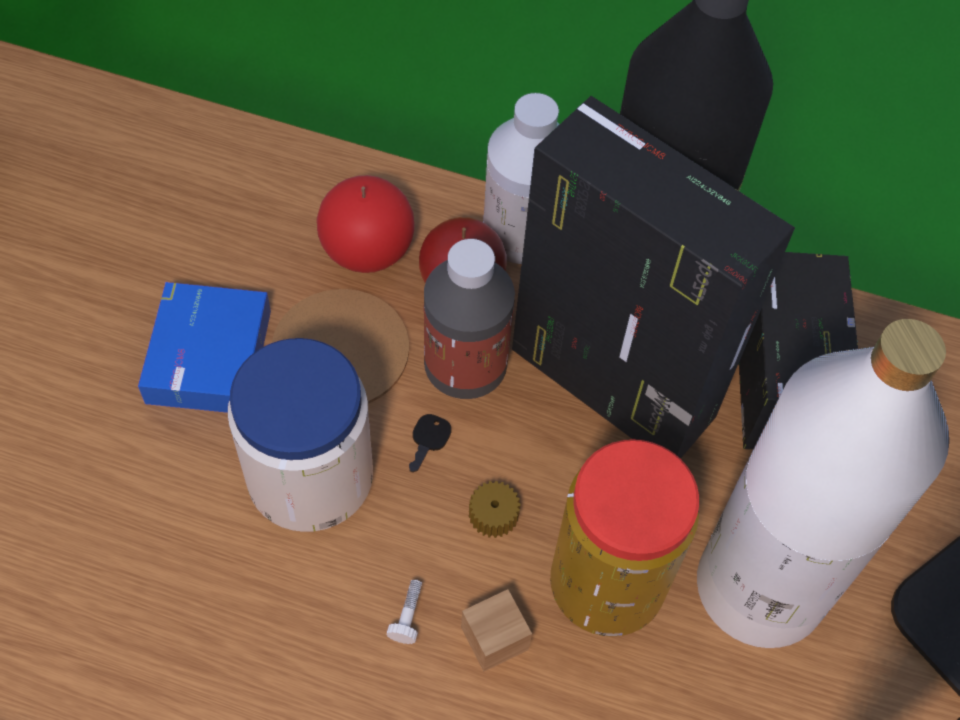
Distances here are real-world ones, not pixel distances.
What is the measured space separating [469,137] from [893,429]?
1599 mm

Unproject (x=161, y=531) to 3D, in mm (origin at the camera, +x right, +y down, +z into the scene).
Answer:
(-215, 116, 867)

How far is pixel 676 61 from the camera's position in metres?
0.744

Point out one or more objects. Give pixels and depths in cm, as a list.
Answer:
- bottle (467,322): 84.4 cm
- key (429,437): 90.7 cm

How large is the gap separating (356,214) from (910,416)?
448mm

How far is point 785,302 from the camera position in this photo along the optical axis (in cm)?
88.9

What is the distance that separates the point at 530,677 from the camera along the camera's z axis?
82.6 cm

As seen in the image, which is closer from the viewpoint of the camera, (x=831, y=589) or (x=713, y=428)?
(x=831, y=589)

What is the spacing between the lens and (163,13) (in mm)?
2266

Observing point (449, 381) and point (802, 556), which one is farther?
point (449, 381)

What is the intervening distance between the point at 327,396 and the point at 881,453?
331 millimetres

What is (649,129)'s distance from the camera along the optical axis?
0.775m

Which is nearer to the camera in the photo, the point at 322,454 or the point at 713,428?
the point at 322,454

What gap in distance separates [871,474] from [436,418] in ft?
1.182

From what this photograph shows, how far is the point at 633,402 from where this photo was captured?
87.7cm

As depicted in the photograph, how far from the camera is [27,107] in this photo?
3.440 ft

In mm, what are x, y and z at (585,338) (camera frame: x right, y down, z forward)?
(71, -14, 861)

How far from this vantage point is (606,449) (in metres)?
0.749
